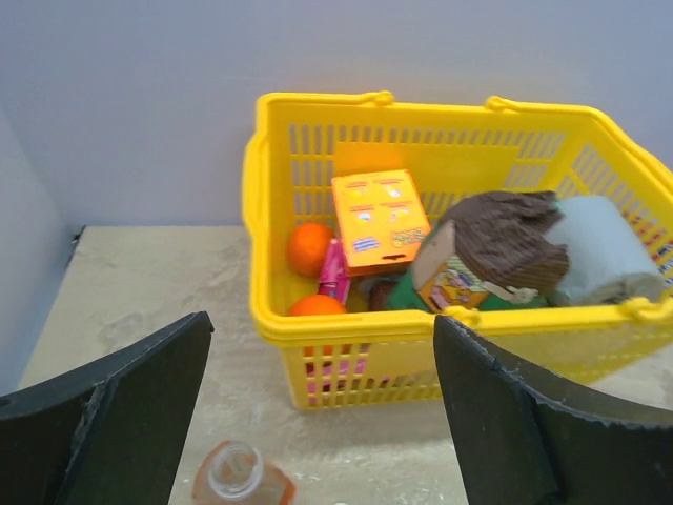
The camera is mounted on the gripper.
To extend this photo's scene beyond the orange bottle seen at (235, 476), continuing away from the gripper, should I add canvas on the right or left edge?
Answer: left
Which side of the paper roll seen at (613, 270), left or right from the camera's view, is nearer to the orange bottle seen at (235, 476) for a hand to reach in?
Answer: left
If the paper roll seen at (613, 270) switched sides relative to the gripper, would it end up on the camera's right?
Answer: no
